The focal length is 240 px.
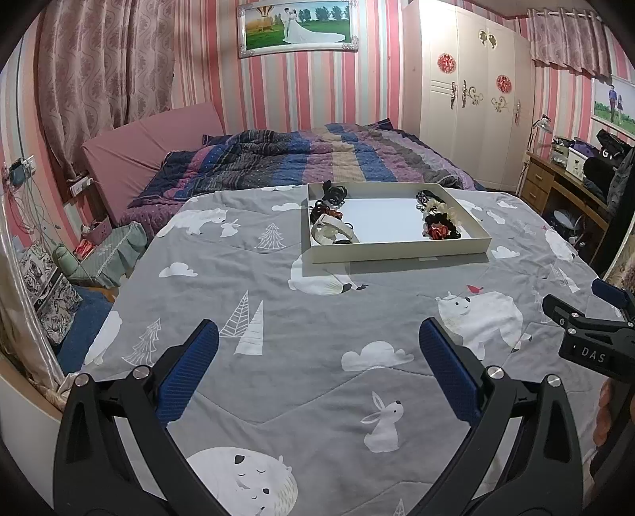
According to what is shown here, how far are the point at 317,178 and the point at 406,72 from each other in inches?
84.01

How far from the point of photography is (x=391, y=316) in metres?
0.291

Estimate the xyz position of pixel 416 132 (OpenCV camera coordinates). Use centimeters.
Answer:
(103.4, -125.2, 216.7)

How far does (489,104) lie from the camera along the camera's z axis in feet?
5.821

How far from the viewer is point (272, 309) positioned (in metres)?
0.306

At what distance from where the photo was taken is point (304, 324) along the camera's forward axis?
289 millimetres

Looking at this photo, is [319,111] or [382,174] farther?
[319,111]

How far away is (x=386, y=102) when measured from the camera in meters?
2.442

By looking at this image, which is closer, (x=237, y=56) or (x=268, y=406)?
(x=268, y=406)

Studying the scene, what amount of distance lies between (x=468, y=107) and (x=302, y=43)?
192.5cm

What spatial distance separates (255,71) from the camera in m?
2.204

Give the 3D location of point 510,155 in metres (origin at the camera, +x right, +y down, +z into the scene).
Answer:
(2.324, -1.174, 2.073)

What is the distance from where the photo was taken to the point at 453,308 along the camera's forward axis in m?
0.293

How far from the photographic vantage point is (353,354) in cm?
25.3

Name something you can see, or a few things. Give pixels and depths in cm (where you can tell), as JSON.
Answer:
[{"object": "shallow white tray", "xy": [397, 251], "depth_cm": 36.9}, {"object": "white band", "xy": [330, 234]}, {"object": "pink headboard cushion", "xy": [151, 151], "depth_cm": 139.5}]

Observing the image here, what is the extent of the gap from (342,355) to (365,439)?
3.89 inches

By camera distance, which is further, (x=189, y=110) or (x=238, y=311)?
(x=189, y=110)

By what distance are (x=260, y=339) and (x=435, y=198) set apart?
1.678ft
